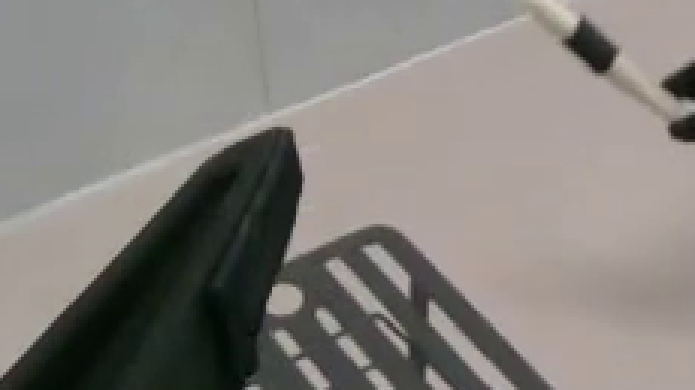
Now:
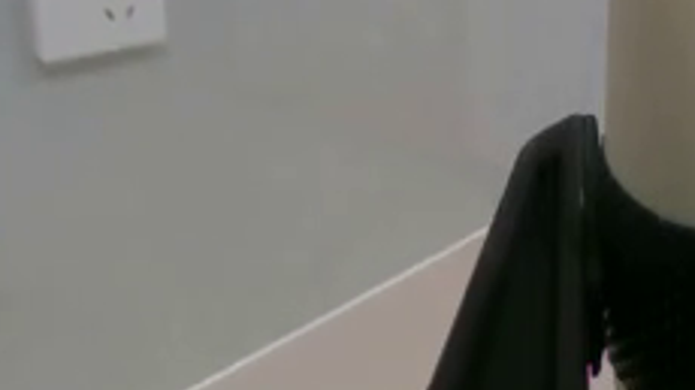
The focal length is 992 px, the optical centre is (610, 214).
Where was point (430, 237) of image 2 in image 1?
out of view
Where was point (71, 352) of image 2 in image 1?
[363, 6]
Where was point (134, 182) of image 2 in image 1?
out of view
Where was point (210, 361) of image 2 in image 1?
[454, 33]
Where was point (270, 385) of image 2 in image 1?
[498, 55]
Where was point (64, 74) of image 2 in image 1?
out of view
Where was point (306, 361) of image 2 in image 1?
[525, 43]
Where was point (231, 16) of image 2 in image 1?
out of view
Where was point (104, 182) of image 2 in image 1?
out of view
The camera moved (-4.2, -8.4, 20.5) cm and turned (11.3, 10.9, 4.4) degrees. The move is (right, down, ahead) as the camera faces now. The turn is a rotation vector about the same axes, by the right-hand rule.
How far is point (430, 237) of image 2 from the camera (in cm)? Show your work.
Same point in image 1: out of view, so can't triangulate
Depth by eye ~ 103.0 cm
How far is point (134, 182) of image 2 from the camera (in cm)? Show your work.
Same point in image 1: out of view, so can't triangulate
Depth by eye ~ 67.9 cm
